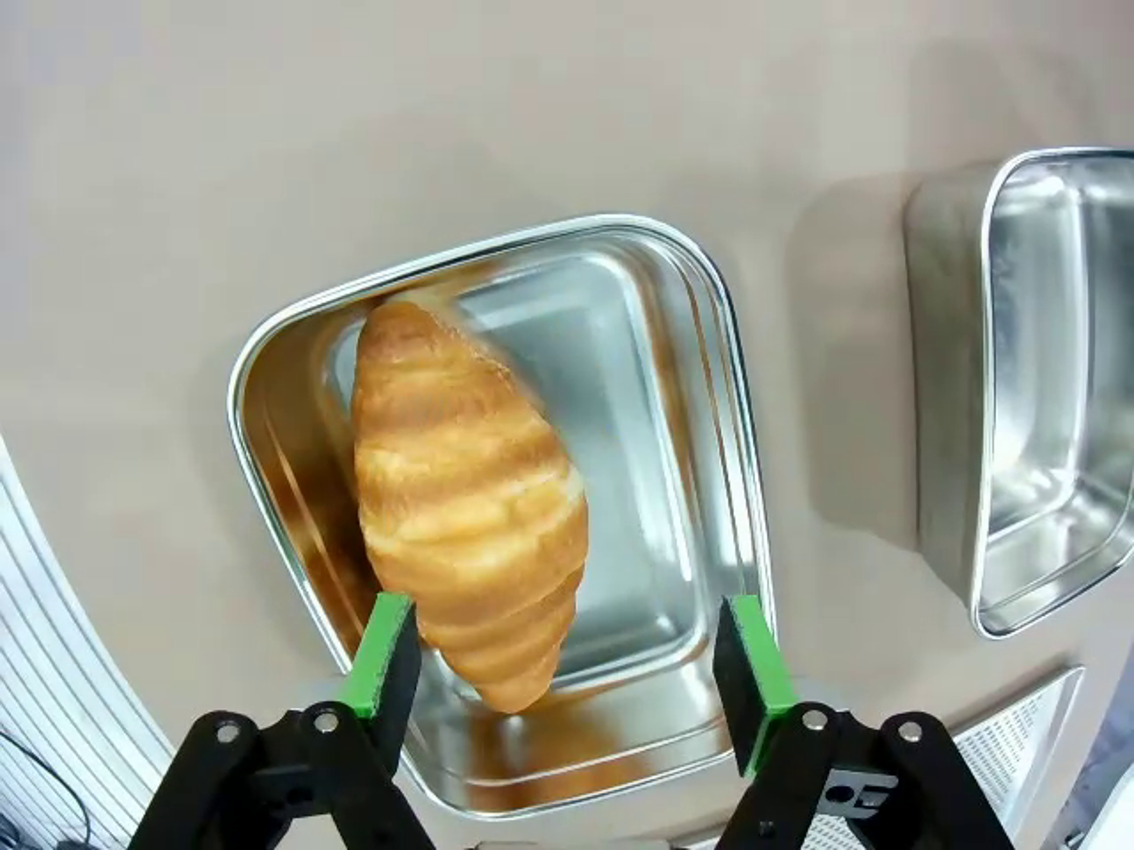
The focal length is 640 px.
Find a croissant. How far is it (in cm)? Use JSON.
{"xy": [465, 498], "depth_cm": 17.3}
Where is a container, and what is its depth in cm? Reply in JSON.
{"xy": [629, 445], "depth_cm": 21.7}
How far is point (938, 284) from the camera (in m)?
0.188
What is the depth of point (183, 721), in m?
0.240
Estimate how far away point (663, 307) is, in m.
0.187
